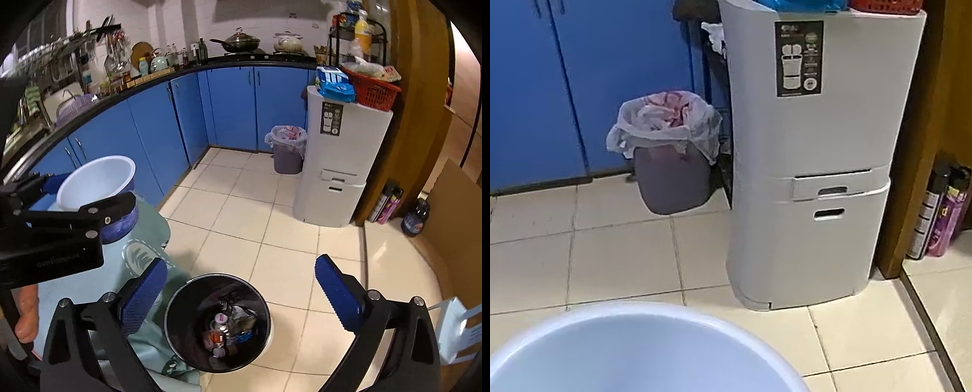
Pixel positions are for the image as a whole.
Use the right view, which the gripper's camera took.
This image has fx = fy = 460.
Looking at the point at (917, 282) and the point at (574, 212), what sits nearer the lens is the point at (917, 282).
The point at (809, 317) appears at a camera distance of 1.068m.
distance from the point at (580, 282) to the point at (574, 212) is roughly 0.318m
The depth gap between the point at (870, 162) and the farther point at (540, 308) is 0.168m.
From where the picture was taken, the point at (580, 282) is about 1.146m away.
